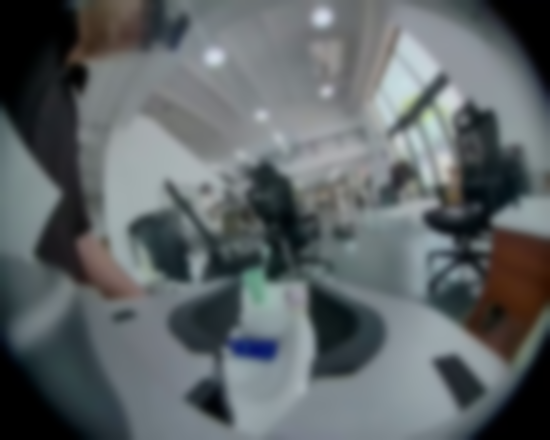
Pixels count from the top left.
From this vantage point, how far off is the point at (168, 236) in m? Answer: 1.12 m
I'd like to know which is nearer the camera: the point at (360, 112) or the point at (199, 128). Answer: the point at (360, 112)
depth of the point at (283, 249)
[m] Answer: 0.65 m
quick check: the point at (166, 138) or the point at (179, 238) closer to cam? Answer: the point at (179, 238)
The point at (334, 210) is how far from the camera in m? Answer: 2.72 m
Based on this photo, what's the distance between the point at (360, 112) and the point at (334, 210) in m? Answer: 5.27 m
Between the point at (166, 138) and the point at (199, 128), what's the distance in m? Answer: 3.64 m
